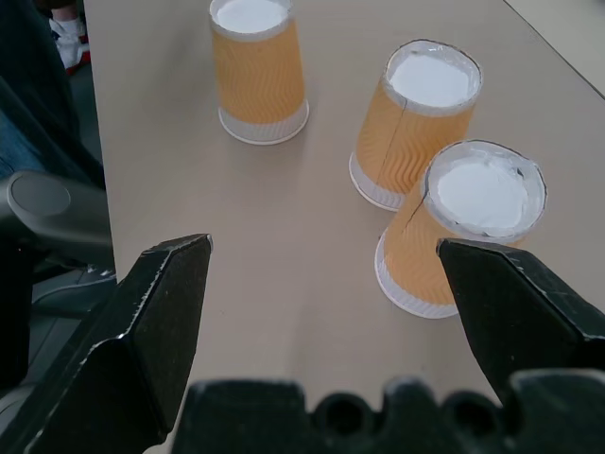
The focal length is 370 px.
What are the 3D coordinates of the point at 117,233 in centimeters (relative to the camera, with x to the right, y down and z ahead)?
(-11.9, 0.5, 24.7)

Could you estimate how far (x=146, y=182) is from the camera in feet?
0.879

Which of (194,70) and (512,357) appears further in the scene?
(194,70)

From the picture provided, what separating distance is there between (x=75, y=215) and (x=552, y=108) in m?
0.488

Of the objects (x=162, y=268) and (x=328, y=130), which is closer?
(x=162, y=268)

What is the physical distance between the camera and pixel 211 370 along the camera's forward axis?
20.3 cm

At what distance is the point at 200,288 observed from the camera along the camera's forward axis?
0.303ft

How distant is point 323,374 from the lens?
20.3cm

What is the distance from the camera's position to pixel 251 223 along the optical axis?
0.250m

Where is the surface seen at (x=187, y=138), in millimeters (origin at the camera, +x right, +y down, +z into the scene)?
(-84, -67, 287)

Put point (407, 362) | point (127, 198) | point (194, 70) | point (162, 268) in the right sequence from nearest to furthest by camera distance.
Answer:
point (162, 268) < point (407, 362) < point (127, 198) < point (194, 70)

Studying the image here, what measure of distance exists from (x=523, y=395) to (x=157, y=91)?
0.330 metres

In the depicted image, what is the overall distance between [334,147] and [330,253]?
88mm

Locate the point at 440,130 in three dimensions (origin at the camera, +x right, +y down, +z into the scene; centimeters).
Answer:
(7.5, -5.0, 19.6)

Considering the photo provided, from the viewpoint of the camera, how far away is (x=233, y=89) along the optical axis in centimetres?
26.0

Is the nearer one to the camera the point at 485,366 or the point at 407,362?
the point at 485,366

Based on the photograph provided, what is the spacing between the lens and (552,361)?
61 millimetres

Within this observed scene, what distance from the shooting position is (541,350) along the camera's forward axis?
0.064m

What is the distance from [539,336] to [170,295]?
6.6 centimetres

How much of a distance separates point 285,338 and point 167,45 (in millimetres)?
285

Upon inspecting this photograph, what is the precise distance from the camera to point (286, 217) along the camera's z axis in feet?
0.829

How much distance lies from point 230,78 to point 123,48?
0.509ft

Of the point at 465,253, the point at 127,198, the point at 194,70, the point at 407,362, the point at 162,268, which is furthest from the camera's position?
the point at 194,70
